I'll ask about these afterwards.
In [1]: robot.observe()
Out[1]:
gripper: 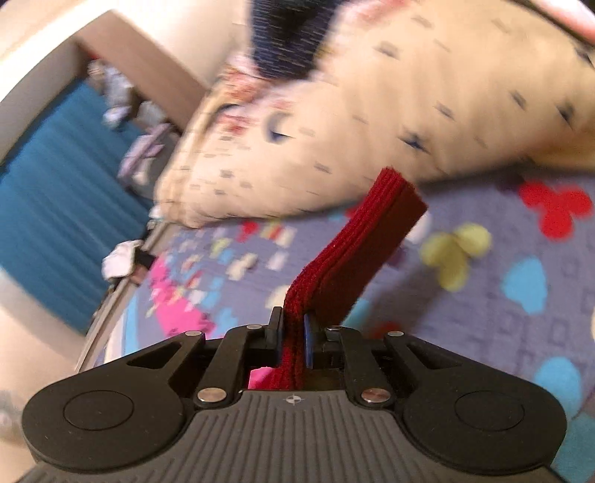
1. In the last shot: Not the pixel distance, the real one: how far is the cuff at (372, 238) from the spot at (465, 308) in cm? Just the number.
11
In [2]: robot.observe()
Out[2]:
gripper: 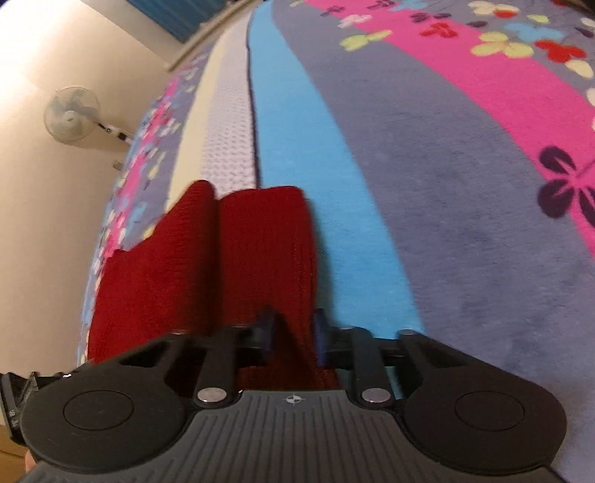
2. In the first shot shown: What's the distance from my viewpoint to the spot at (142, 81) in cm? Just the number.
160
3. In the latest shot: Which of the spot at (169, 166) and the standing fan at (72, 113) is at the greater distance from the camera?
standing fan at (72, 113)
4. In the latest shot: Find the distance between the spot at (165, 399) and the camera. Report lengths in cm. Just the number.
5
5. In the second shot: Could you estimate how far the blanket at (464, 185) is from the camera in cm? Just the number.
16
